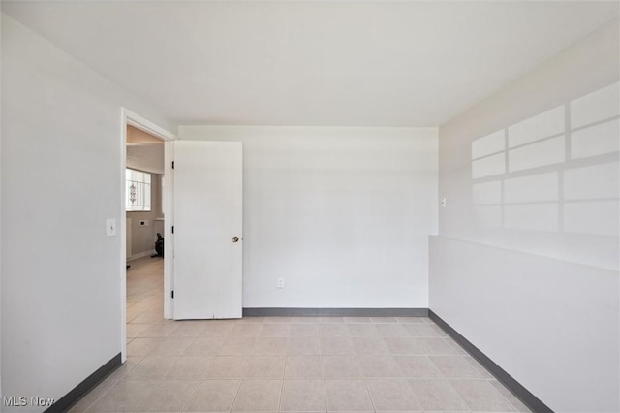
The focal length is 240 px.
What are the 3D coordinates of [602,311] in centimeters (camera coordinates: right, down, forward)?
(145, 52, 119)

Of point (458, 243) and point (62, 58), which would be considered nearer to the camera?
point (62, 58)

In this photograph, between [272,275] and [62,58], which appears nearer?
[62,58]

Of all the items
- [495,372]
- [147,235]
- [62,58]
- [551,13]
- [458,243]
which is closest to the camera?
[551,13]

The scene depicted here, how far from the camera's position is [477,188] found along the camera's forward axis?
7.06 ft

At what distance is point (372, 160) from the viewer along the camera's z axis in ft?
9.13

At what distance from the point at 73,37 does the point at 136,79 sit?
429 mm

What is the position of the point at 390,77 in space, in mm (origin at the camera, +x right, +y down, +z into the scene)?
(582, -930, 1719)

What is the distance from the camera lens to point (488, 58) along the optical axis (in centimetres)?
150

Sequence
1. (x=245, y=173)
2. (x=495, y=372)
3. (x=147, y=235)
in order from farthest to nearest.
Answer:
(x=147, y=235) → (x=245, y=173) → (x=495, y=372)

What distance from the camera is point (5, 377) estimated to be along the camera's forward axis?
120cm

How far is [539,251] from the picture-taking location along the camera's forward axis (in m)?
1.58

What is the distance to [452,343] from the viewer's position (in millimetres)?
2240

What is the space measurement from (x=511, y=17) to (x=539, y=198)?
1088mm

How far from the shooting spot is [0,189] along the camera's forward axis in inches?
45.5

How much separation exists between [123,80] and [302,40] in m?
1.43

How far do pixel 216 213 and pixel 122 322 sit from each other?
121 centimetres

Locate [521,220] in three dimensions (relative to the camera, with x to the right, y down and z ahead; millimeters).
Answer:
(1510, 100, 1705)

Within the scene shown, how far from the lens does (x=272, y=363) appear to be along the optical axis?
6.35 ft

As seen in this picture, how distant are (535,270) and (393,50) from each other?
1.65 metres

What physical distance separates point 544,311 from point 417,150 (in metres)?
1.86

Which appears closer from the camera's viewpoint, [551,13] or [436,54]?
[551,13]

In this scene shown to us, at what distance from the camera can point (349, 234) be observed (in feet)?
9.13
